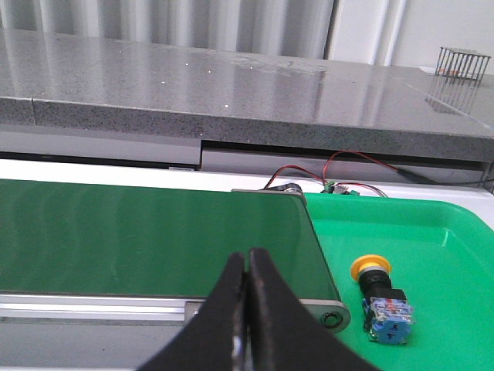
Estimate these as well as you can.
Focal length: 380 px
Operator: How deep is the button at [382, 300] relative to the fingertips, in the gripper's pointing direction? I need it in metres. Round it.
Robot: Roughly 0.17m ahead of the tips.
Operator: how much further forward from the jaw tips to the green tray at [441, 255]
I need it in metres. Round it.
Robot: 0.28m forward.
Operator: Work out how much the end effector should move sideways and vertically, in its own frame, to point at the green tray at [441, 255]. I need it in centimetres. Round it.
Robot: It's 22cm to the right and 17cm down.
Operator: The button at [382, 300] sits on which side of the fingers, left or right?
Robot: I'd say right.
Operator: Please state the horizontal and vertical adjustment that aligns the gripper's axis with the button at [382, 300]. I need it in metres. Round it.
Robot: You'd move 0.11m to the right and 0.14m down.
